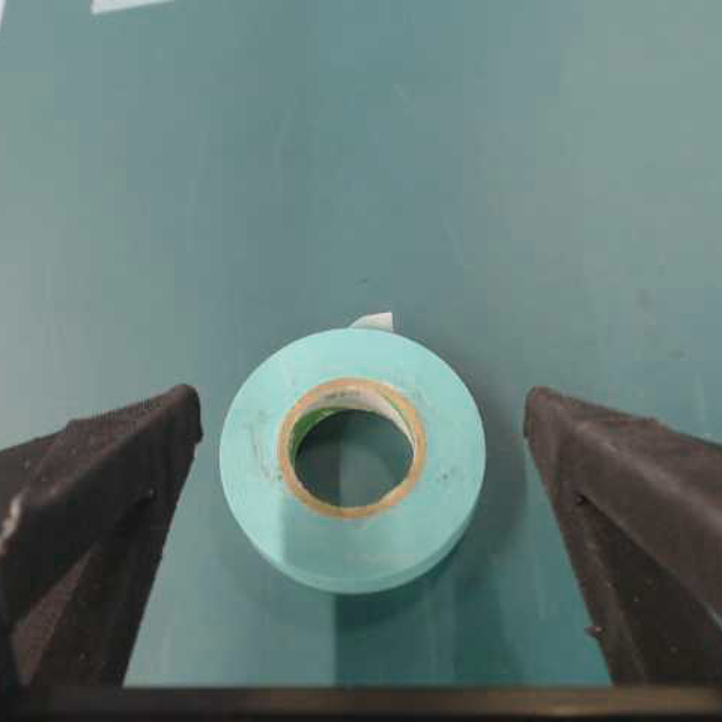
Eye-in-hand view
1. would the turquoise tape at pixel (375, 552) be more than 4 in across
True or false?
false
